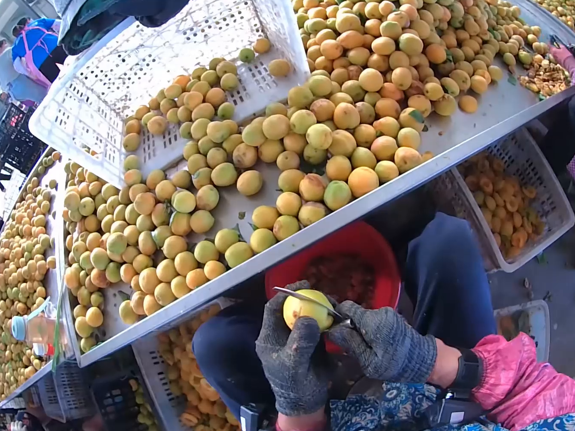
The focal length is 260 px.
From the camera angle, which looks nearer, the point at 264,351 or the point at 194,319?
the point at 264,351

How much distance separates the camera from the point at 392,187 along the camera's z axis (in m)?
0.387

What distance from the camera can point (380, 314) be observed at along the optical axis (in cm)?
23.3

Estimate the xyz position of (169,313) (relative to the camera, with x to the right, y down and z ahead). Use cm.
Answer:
(-21.5, 17.0, 41.5)

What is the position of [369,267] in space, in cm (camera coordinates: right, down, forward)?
(23.9, 15.0, 73.0)

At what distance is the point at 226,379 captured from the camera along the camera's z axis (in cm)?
32.5

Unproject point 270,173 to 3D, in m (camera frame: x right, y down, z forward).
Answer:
(-0.033, -0.084, 0.523)

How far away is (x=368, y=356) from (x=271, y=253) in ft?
0.718

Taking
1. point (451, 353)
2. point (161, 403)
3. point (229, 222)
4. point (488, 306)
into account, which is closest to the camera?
point (451, 353)

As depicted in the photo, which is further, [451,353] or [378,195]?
[378,195]

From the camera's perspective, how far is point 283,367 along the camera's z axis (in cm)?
21.6

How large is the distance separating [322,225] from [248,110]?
0.337 metres

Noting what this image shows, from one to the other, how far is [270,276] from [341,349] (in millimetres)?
379

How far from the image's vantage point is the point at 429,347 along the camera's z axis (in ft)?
0.741

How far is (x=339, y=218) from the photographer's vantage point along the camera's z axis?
38.9 cm

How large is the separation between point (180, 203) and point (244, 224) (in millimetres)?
132

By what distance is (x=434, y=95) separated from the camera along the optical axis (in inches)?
16.80

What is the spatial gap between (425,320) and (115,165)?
29.15 inches

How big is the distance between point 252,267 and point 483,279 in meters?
0.349

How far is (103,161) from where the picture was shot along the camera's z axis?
20.18 inches

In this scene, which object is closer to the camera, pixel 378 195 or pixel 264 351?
pixel 264 351

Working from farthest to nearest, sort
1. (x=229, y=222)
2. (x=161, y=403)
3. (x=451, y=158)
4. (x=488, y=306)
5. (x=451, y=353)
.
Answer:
(x=161, y=403), (x=229, y=222), (x=451, y=158), (x=488, y=306), (x=451, y=353)

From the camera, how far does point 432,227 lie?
34.9 centimetres
